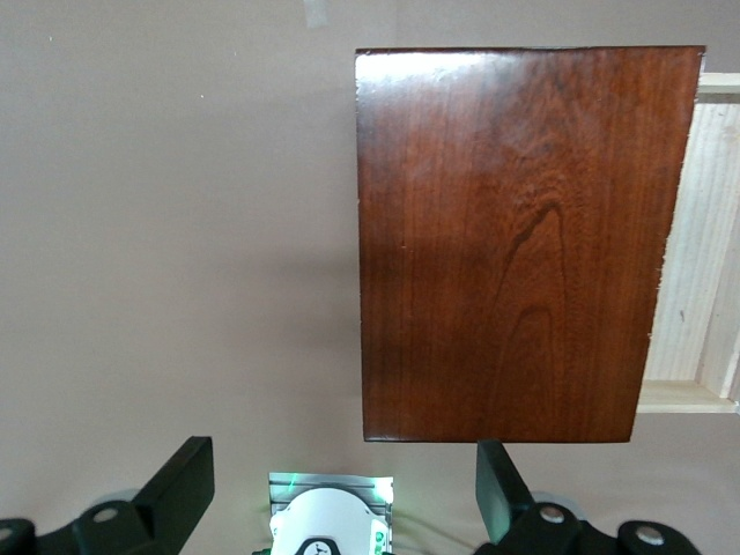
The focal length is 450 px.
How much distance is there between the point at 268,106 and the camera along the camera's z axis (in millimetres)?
540

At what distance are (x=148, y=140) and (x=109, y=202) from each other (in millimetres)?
100

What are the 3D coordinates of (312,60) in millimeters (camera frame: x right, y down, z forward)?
(-71, -260, 523)

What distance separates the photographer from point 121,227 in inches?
23.17

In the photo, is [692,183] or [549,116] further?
[692,183]

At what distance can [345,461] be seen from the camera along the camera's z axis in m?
0.689

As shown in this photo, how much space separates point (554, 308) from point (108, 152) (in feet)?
1.816

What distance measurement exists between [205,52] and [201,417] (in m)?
0.502

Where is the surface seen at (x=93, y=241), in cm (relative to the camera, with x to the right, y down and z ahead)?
(-37.6, -5.6, 59.5)

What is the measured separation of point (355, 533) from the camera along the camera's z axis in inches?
25.34

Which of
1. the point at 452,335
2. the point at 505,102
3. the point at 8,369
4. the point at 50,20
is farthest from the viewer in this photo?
the point at 8,369

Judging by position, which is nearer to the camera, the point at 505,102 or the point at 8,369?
the point at 505,102

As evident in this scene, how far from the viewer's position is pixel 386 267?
0.379 metres

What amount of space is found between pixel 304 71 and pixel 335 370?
0.394 meters

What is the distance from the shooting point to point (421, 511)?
71.4cm

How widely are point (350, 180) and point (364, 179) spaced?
0.690 feet

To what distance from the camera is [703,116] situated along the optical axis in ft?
1.380

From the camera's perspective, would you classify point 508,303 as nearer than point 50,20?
Yes

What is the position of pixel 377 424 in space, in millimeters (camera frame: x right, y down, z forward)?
(4, 135, 425)

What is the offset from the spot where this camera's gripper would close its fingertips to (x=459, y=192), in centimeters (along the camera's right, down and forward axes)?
(7.9, -13.4, 19.5)

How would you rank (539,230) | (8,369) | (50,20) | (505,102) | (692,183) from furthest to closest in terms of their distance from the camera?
(8,369)
(50,20)
(692,183)
(539,230)
(505,102)

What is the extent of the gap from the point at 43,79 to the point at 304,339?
1.487 feet

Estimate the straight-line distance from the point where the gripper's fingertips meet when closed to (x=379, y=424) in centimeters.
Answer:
27.1

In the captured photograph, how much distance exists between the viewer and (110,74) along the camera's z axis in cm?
53.3

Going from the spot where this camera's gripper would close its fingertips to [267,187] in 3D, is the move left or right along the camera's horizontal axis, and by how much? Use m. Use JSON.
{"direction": "left", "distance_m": 0.124}

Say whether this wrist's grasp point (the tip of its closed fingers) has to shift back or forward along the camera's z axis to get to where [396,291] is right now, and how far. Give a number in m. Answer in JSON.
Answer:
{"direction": "forward", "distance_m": 0.221}

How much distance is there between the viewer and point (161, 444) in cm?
68.9
